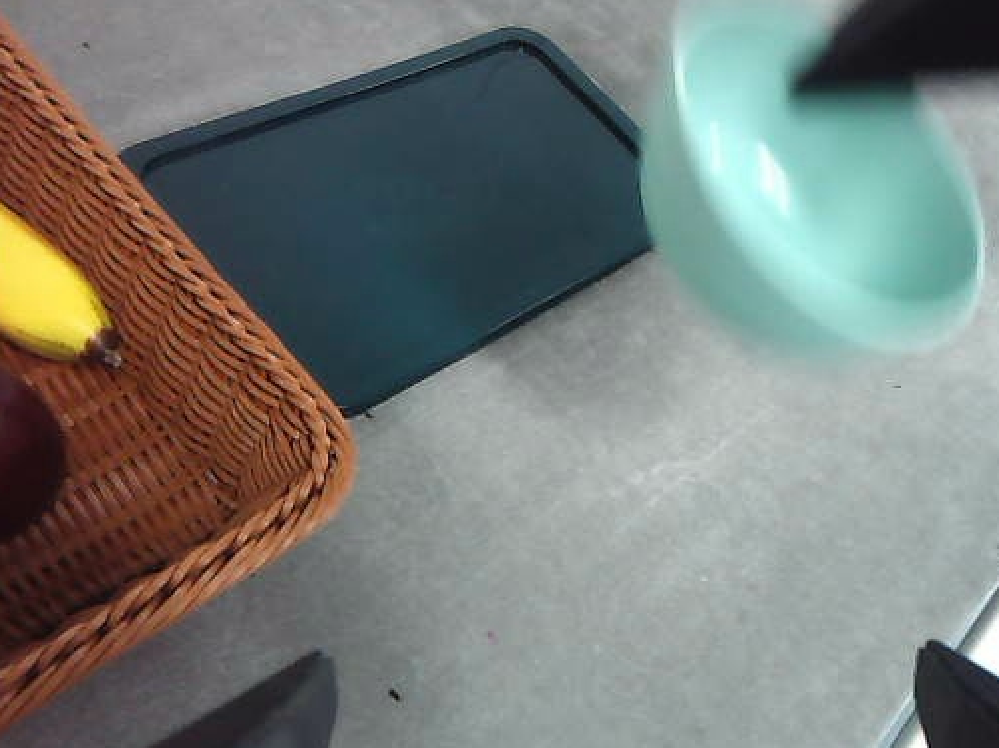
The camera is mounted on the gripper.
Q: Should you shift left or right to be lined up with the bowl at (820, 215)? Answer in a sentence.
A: To reach the bowl, the hand has to go right.
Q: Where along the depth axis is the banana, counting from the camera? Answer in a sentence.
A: The range from the camera to the banana is 0.32 m.
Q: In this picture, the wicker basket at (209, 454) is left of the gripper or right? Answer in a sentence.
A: To line up with the wicker basket, the gripper must shift left.
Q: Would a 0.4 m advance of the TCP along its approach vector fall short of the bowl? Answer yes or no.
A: No.
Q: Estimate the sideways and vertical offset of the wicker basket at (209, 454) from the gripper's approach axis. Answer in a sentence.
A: To line the gripper up with the wicker basket at (209, 454) in its own frame, it should move 0.16 m to the left and 0.05 m down.
